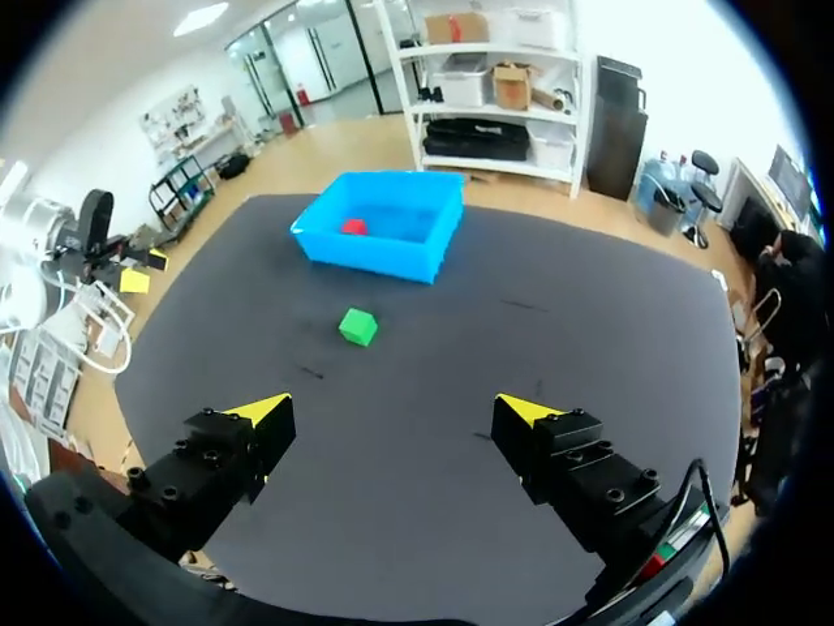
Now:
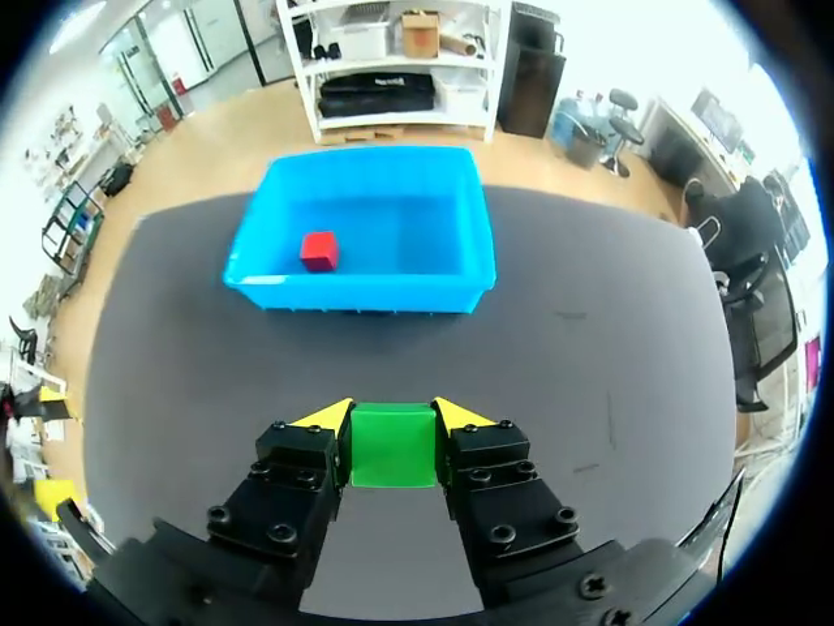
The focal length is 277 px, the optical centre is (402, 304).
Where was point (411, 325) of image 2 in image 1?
[393, 283]
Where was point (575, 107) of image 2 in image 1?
[658, 169]
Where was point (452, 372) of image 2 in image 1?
[406, 316]
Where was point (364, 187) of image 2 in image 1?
[398, 198]
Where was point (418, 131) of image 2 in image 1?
[511, 180]
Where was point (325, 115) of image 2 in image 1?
[428, 152]
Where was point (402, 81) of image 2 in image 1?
[499, 130]
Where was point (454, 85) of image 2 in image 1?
[544, 139]
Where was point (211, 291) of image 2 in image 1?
[286, 245]
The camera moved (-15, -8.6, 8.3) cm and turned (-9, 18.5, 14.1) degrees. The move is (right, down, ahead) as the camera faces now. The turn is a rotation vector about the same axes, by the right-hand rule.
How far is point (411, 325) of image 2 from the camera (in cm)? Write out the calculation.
Match in image 1: (393, 283)
Lens distortion: small
Without the rotation = (393, 283) rotated by (9, -18.5, -14.1) degrees = (287, 250)
Disparity in x = 287 - 411 = -124 px
Pixels from centre = 287 - 402 = -115 px
Depth = (focal length * move right - pixels from centre * move ahead) / disparity = (277 * (-15) - (-115) * 8.3) / (-124) = (-4155 - (-954.5)) / (-124) = -3200.5 / (-124) = 25.8 cm
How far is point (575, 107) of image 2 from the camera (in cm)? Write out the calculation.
Match in image 1: (658, 169)
Lens distortion: too large to triangulate
Depth by eye ~ 120.8 cm
